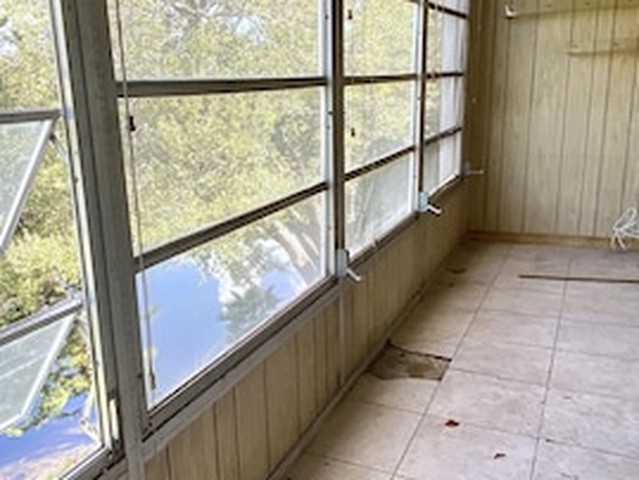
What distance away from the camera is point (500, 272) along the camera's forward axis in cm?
435

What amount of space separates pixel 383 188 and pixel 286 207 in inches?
46.7

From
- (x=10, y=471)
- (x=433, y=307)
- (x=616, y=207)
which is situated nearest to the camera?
(x=10, y=471)

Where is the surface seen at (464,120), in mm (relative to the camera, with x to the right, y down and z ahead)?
(1093, -929, 4859)

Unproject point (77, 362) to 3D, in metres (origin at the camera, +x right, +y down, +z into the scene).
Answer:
(-0.51, 0.26, 1.29)

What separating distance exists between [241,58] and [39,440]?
1.12 meters

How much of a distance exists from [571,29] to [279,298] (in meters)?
3.66

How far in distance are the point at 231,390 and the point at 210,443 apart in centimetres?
15

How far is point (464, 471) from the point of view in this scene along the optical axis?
2210mm

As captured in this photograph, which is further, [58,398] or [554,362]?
[554,362]

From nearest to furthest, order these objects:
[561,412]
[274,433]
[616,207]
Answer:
1. [274,433]
2. [561,412]
3. [616,207]

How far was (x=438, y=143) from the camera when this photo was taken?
4238 millimetres

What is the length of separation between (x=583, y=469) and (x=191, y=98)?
1807mm

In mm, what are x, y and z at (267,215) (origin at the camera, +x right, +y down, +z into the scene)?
(-173, -82, 1968)

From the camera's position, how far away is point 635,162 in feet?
15.5

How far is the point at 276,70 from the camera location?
6.46 feet

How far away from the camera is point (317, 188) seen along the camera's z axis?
2315 mm

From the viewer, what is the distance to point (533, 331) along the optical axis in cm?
336

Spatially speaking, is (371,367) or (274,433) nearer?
(274,433)

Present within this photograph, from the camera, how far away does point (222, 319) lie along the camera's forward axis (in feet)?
5.90

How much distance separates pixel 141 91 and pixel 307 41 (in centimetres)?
95

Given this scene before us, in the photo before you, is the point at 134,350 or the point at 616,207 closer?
the point at 134,350

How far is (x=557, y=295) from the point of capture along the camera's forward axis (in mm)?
3880
